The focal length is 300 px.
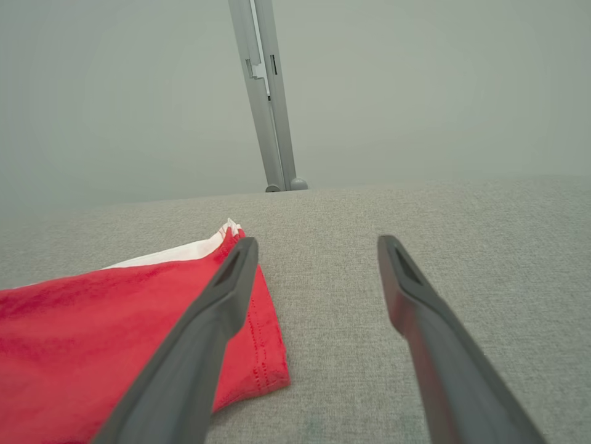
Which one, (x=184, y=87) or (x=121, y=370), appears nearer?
(x=121, y=370)

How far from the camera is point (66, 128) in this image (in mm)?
685

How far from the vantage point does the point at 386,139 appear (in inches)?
24.87

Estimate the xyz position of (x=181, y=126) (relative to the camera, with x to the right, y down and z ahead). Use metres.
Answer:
(-0.242, -0.202, 0.654)

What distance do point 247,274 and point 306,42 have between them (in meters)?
0.578

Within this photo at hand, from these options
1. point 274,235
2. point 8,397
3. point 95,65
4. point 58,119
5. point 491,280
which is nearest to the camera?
point 8,397

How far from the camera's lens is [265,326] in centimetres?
19.7

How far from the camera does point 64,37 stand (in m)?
0.583

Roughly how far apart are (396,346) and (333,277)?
7.2 cm

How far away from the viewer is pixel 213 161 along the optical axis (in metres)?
0.689

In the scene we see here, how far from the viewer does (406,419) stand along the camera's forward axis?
0.149 m

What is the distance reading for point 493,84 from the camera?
550mm

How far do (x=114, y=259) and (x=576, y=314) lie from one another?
373 millimetres

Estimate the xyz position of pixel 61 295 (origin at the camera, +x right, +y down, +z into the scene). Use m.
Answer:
(-0.172, 0.054, 0.226)

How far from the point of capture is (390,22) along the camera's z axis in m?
0.521

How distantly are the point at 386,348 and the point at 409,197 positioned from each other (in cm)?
20.2

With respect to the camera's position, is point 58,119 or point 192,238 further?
point 58,119

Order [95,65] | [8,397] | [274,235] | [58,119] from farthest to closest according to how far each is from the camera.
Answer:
[58,119]
[95,65]
[274,235]
[8,397]

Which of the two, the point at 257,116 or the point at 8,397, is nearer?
the point at 8,397

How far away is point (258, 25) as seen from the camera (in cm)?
54.8

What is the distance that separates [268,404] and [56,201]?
888 mm

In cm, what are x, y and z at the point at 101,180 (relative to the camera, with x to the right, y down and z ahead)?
(-46.9, -9.9, 74.9)

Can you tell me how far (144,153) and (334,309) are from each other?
2.122 feet
